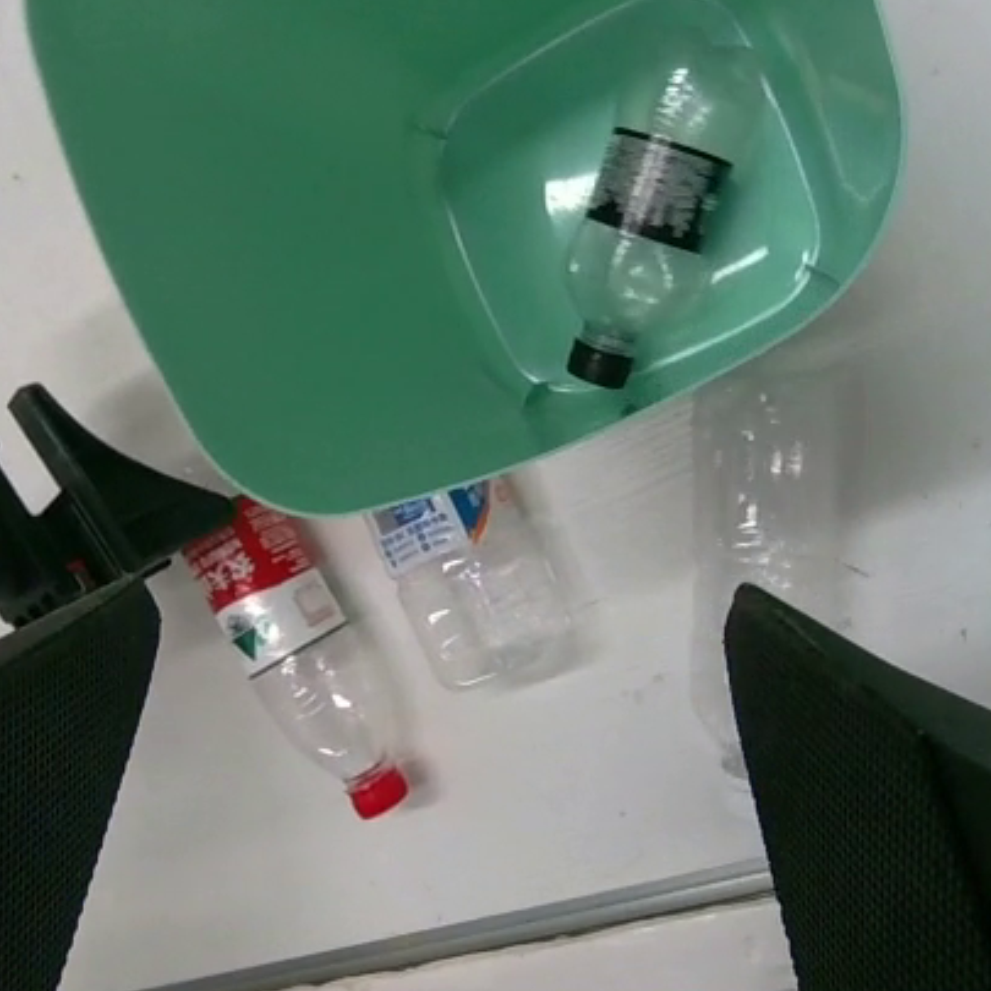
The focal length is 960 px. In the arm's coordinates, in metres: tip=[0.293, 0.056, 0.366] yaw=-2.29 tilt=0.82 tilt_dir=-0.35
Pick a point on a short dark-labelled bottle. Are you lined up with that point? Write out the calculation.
Short dark-labelled bottle: pixel (656, 192)
Spot straight below the gripper: (724, 440)
Gap right in the image ~ -0.029 m
Gap up in the image ~ 0.113 m
Image right, in the arm's axes = (cos(yaw), sin(yaw)) = (cos(-2.29), sin(-2.29)) = (-0.659, -0.752)
Image up, in the arm's axes = (-sin(yaw), cos(yaw)) = (0.752, -0.659)
Move = gap right * image right + gap up * image up = -0.029 * (-0.659, -0.752) + 0.113 * (0.752, -0.659) = (0.104, -0.053) m
New position = tip + move = (0.293, 0.056) + (0.104, -0.053) = (0.397, 0.003) m
Length of the move = sqrt(0.104**2 + (-0.053)**2) = 0.117 m
Lined up (within 0.02 m)? 0.117 >= 0.02, so no
